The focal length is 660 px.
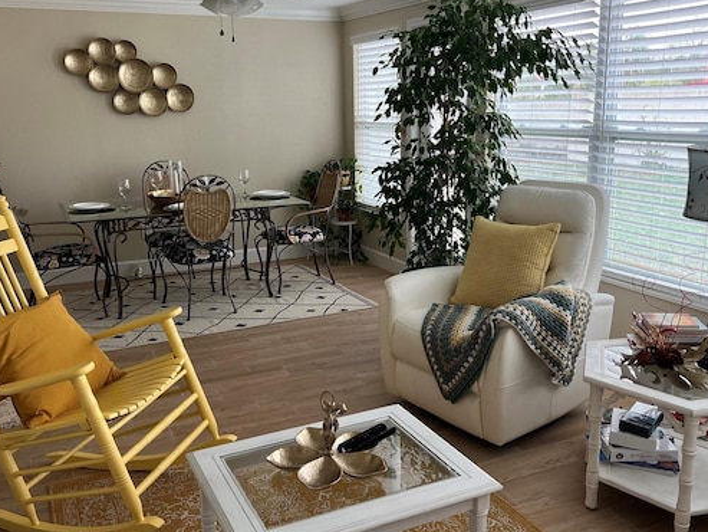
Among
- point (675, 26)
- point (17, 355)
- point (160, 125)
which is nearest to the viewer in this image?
point (17, 355)

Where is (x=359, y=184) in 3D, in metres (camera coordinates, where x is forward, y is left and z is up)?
(6.36, -0.05, 0.79)

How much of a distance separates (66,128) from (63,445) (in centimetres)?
335

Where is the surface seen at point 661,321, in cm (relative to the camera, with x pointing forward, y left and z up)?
(250, -114, -20)

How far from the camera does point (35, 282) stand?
8.82 feet

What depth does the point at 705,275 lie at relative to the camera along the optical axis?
11.2 ft

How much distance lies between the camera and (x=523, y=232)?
3.16m

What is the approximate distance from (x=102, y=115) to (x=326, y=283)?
240 cm

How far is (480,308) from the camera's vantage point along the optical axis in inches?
123

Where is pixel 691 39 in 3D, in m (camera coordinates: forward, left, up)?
(3.28, -1.66, 1.12)

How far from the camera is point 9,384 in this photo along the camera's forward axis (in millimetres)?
2099

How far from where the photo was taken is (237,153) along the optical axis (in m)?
6.12

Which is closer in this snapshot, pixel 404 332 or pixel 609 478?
pixel 609 478

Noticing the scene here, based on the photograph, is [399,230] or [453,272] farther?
[399,230]

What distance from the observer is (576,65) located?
3.95 meters

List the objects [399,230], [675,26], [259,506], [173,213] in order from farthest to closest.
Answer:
[173,213], [399,230], [675,26], [259,506]

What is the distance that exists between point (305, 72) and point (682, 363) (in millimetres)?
4798

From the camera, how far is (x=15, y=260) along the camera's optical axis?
5308mm

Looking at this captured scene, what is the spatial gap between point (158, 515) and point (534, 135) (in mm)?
3253

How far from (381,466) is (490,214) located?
2.34m

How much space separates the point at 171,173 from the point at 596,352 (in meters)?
4.08

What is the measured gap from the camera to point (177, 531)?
2.32 metres

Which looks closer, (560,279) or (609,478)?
(609,478)
